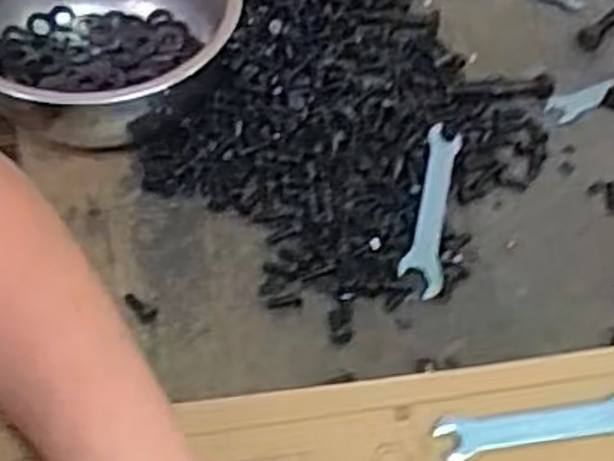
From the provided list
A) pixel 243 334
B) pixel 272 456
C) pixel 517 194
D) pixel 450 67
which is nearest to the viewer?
pixel 272 456

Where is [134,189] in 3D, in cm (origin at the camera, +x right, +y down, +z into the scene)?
(-10.3, -2.4, 51.6)

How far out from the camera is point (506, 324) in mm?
474

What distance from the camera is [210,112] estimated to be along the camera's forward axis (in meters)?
0.525

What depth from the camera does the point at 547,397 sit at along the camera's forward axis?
412 millimetres

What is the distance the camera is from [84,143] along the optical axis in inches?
20.17

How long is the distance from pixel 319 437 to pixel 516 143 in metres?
0.252

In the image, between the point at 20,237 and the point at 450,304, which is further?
the point at 450,304

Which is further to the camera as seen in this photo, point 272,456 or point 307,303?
point 307,303

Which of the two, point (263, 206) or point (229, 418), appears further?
point (263, 206)

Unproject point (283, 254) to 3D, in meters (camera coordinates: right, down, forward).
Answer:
(-0.014, 0.014, 0.490)

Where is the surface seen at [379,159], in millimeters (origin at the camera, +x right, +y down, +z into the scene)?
(43, -42, 525)

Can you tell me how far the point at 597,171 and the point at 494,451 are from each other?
225 mm

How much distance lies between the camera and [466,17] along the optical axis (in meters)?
0.621

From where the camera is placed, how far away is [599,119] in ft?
1.888

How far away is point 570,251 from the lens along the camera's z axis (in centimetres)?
50.8

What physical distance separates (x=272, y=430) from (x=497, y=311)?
0.518 feet

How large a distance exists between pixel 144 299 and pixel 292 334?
0.272ft

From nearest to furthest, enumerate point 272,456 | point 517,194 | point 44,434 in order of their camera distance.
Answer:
point 44,434 → point 272,456 → point 517,194

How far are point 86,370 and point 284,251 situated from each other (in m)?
0.191

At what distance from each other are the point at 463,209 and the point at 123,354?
0.847ft

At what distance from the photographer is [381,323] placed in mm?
468

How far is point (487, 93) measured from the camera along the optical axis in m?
0.571
